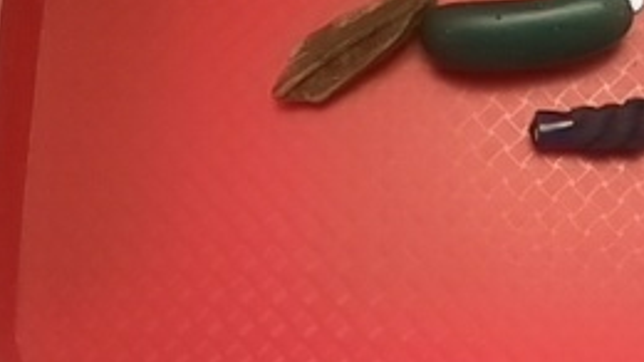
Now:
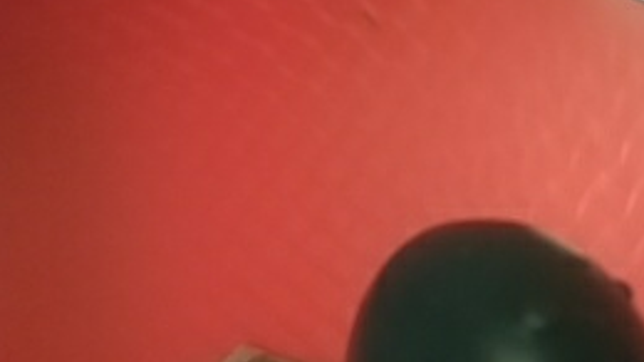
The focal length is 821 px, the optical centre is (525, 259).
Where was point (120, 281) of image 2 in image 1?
[175, 14]
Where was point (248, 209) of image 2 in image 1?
out of view
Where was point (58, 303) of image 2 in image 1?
[125, 23]
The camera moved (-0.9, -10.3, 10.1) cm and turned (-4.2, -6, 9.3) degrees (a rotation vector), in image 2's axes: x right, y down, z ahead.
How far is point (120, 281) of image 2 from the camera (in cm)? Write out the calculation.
In image 1: (175, 14)
Lens distortion: too large to triangulate
Depth by eye ≈ 21.7 cm
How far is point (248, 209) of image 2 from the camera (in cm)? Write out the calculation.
In image 1: out of view, so can't triangulate
Depth by eye ≈ 21.2 cm
